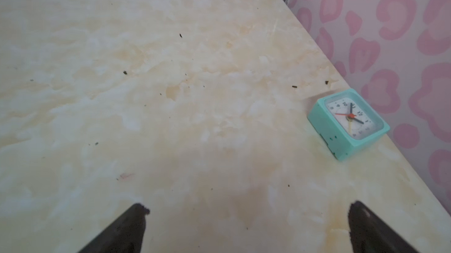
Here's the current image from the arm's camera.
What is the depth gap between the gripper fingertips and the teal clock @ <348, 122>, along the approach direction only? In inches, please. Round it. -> In the pointing direction, the distance still to close between the jaws and the teal clock @ <348, 122> is 5 in.
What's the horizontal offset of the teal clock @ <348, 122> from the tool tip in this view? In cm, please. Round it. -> Measured sideways from the fingers, the position of the teal clock @ <348, 122> is 11 cm right.
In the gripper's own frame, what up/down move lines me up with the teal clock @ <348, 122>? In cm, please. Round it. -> The gripper's vertical error to the teal clock @ <348, 122>, expressed in its own frame, is 4 cm down.
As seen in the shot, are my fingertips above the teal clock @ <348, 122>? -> No.
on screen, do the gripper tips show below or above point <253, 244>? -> In the image, the gripper tips are above point <253, 244>.
